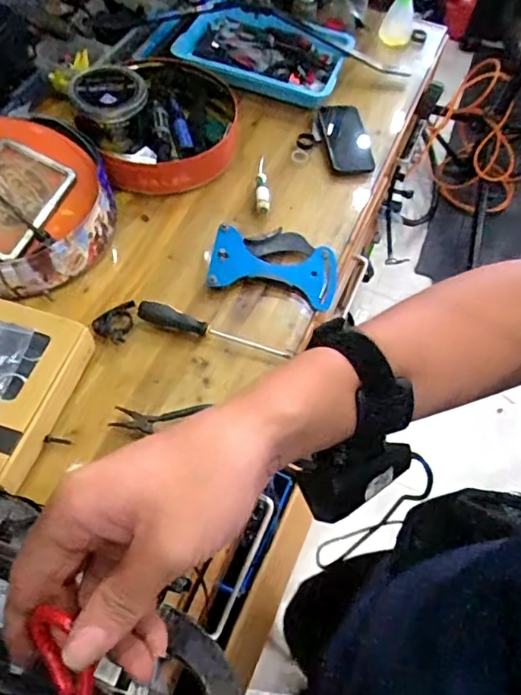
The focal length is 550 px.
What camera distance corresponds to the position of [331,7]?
52.27 inches

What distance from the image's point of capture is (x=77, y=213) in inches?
32.47

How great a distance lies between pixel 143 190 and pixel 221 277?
22.6 centimetres

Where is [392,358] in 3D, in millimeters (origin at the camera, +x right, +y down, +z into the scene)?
(71, 6, 293)

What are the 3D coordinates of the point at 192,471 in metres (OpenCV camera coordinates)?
(-0.029, 0.053, 0.233)

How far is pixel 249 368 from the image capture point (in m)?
0.758

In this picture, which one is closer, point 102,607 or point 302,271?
point 102,607

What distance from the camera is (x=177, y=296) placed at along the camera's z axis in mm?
856

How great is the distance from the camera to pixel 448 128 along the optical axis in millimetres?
2121

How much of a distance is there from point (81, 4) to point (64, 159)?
0.462m

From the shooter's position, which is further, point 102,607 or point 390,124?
point 390,124

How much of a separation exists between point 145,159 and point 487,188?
1765mm

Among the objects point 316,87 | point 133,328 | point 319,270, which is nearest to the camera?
point 133,328

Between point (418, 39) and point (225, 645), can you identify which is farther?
point (418, 39)

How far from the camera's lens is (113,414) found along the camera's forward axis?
0.714m

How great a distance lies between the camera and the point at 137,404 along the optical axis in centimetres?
72.0

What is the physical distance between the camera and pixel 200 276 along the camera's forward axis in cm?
86.5

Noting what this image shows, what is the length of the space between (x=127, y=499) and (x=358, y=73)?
1.118 m

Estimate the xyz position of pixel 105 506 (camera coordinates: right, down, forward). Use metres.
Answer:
(-0.065, 0.067, 0.230)

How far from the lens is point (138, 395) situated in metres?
0.726

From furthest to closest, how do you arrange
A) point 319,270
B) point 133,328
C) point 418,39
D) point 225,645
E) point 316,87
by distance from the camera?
point 418,39
point 316,87
point 319,270
point 133,328
point 225,645

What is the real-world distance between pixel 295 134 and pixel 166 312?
0.461m

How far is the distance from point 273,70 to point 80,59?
35.9cm
